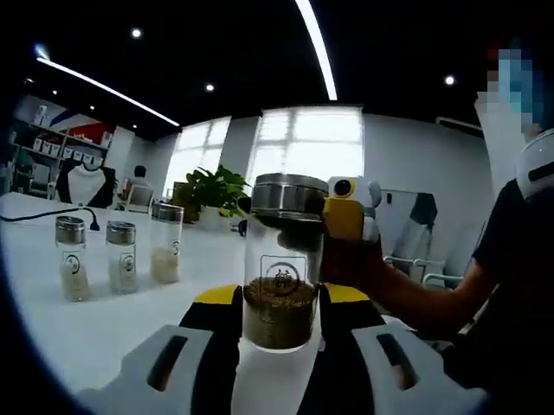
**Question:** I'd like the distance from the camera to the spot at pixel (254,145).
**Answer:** 281.5 centimeters.

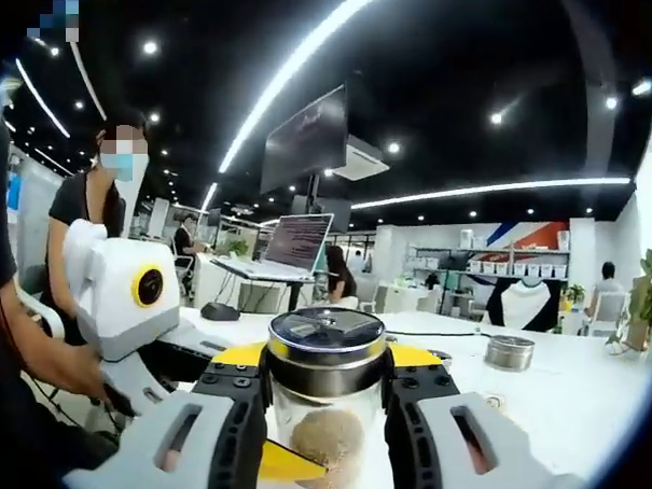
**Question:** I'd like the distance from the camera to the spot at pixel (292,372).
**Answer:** 8.1 centimeters.

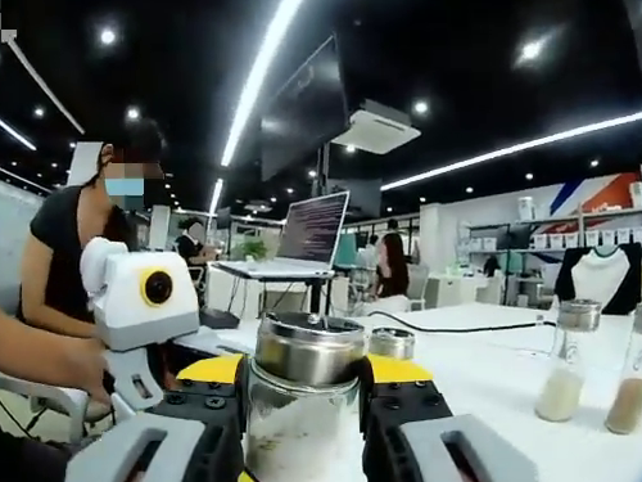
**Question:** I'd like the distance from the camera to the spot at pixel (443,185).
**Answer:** 531.4 centimeters.

